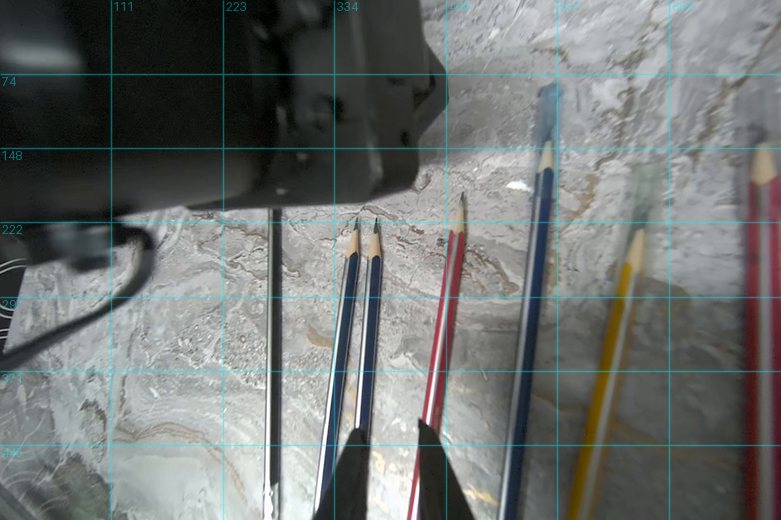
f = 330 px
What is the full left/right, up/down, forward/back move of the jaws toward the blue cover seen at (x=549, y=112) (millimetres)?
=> Right by 65 millimetres, up by 76 millimetres, forward by 93 millimetres
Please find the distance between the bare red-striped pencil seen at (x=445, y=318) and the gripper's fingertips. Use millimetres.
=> Approximately 62 millimetres
